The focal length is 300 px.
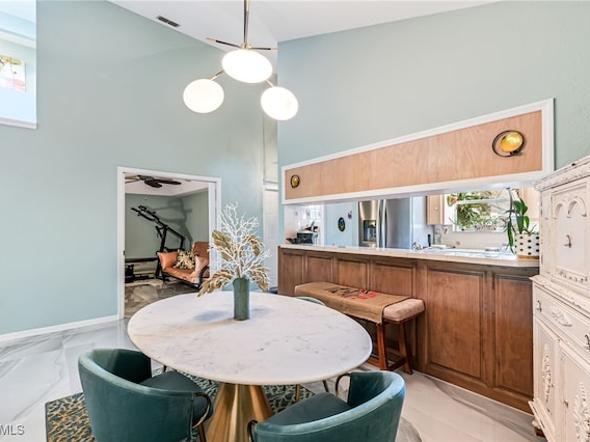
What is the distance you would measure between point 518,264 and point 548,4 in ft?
5.90

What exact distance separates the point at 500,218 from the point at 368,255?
1.91 metres

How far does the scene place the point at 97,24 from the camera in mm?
3894

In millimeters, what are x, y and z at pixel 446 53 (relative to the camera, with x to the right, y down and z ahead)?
(1322, -1472, 2672)

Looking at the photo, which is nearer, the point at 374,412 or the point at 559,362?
the point at 374,412

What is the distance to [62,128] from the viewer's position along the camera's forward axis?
362 cm

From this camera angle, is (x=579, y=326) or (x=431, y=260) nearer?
(x=579, y=326)

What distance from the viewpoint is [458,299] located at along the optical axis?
2.40 metres

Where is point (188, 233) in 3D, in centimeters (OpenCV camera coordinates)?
(-298, 36, 823)

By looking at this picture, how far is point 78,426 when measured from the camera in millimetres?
1851

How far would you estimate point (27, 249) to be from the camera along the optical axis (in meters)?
3.37

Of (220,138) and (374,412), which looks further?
(220,138)

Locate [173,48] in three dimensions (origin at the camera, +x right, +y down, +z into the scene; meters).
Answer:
(-1.88, -2.68, 4.57)

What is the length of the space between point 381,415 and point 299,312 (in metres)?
0.93

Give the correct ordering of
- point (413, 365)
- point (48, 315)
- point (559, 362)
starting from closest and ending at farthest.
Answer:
point (559, 362), point (413, 365), point (48, 315)

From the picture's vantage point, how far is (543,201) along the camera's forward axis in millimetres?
1802

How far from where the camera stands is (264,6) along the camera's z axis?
3.30 meters

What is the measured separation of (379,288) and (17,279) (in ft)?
13.2

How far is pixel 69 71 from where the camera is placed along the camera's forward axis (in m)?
3.68

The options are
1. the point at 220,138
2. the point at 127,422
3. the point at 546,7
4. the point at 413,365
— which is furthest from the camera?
the point at 220,138

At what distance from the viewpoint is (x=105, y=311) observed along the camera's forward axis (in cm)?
391

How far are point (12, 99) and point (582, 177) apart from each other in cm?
530

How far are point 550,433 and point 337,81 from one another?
3.54 meters
